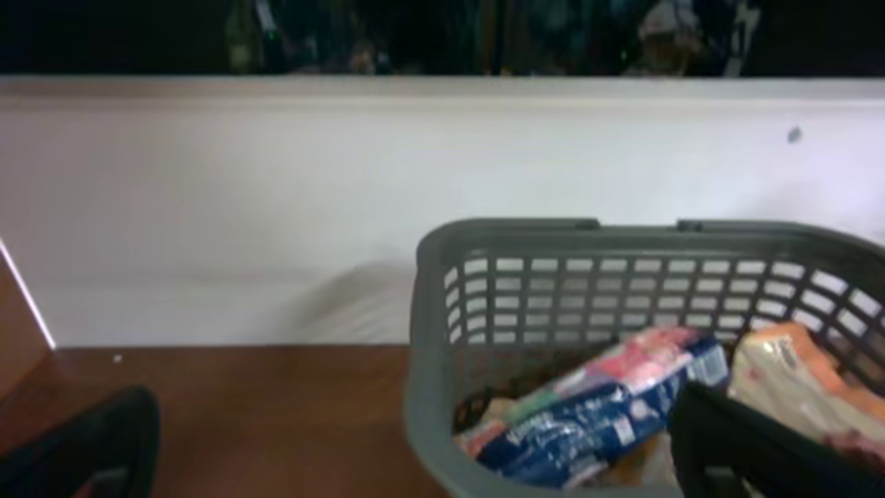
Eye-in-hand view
The distance from the fingertips to the basket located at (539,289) is 397 mm.
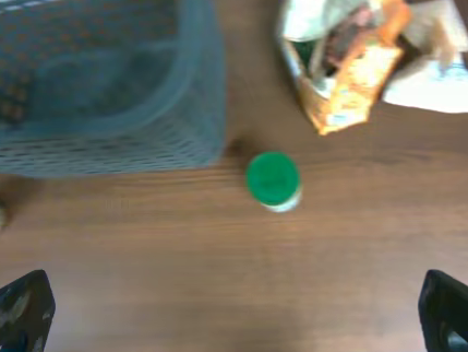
The distance from the fingertips to the snack bag located at (346,13) is 403 mm.
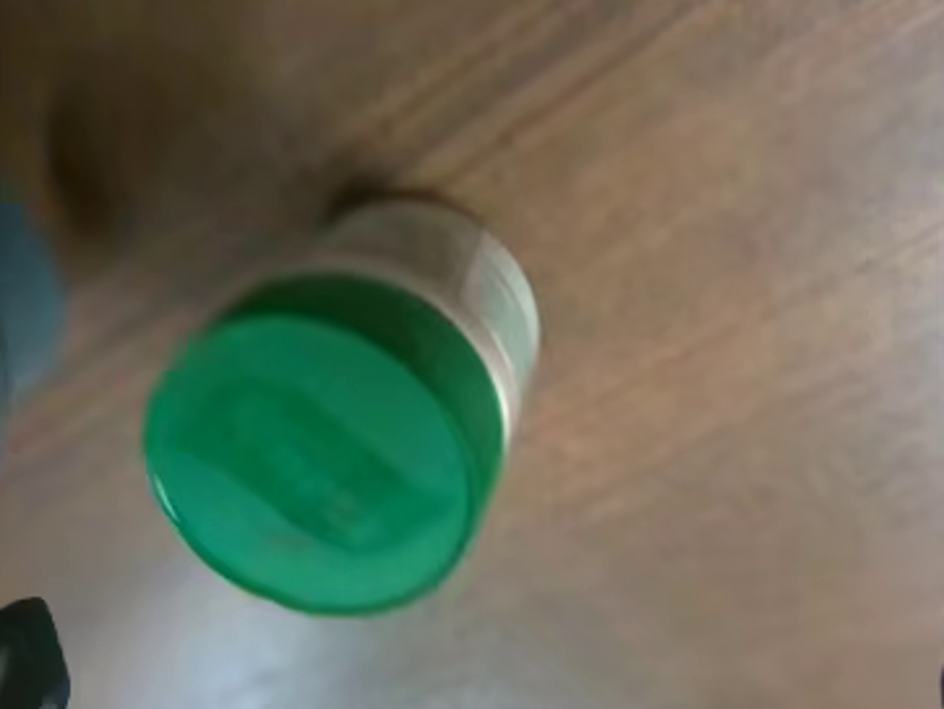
The distance from the fingertips to the green-lidded jar is 67 mm.
